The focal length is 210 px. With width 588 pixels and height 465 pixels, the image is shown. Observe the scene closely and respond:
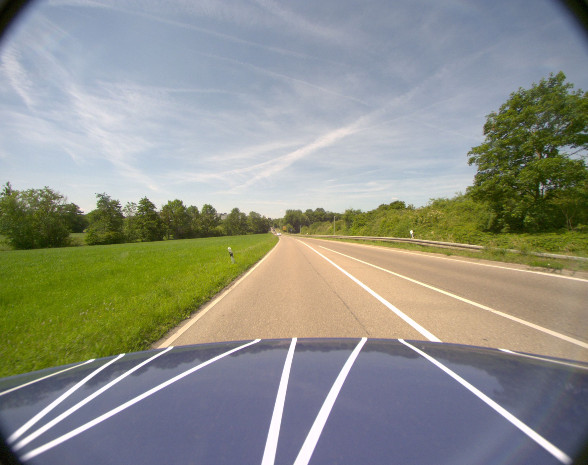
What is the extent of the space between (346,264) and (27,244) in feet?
229

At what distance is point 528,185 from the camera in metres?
10.3

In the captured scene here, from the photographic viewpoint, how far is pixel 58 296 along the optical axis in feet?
19.6

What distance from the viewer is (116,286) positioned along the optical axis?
6950 millimetres

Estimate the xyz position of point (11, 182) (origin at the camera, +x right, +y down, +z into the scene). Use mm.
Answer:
(-59615, -10872, 43330)

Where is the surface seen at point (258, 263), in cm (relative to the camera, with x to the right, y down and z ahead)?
(-206, 161, 1154)

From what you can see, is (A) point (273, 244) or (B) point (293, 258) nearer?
(B) point (293, 258)

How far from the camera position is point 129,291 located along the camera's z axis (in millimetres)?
6269

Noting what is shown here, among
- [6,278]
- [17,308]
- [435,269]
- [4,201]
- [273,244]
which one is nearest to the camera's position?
[17,308]

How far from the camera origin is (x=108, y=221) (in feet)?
205

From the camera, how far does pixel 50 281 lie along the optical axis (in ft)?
25.5

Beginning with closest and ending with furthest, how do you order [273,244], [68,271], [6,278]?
[6,278]
[68,271]
[273,244]

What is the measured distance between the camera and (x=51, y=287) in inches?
264

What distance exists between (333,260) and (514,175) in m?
12.6

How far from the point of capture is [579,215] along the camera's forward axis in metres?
12.1

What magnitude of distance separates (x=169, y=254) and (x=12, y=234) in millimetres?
52697

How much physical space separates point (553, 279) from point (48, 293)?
14.8 m

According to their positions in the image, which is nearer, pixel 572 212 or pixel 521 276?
pixel 521 276

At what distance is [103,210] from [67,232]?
10.6 meters

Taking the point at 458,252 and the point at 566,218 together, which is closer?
the point at 458,252

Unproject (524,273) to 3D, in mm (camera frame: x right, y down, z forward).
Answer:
(7327, 1241, 6600)

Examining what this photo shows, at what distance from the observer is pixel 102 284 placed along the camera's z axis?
7.34 metres

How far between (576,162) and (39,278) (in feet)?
78.7
